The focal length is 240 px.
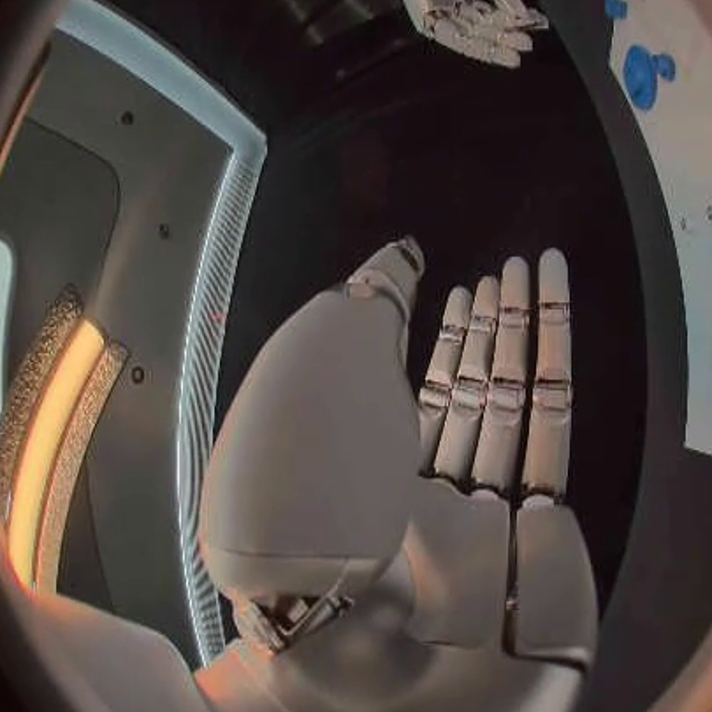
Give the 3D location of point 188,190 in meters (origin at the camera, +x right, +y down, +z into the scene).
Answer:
(-1.065, -0.787, 1.142)

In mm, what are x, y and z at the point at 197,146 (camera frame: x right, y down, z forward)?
(-1051, -1031, 1107)

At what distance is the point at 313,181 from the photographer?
40.49 inches

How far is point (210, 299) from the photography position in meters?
1.321

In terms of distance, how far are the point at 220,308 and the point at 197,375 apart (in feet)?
1.182

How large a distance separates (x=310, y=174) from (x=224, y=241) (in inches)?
27.08

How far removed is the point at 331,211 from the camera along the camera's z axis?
3.042ft

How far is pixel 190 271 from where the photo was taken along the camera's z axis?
4.125ft

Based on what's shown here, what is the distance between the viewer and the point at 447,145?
2.122 feet

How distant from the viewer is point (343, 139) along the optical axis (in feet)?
3.118

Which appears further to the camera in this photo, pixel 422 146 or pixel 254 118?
pixel 254 118

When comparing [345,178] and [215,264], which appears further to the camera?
[215,264]

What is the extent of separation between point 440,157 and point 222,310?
136.1cm

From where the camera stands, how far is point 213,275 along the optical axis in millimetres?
1321

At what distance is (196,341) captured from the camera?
4.251 ft

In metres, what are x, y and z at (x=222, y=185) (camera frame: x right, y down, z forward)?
(-0.912, -0.877, 1.291)

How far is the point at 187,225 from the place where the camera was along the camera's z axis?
118.7 centimetres

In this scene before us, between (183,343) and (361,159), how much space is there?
1320 mm

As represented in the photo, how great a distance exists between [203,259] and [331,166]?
0.941 metres

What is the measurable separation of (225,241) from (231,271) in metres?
0.161

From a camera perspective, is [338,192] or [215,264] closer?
[338,192]
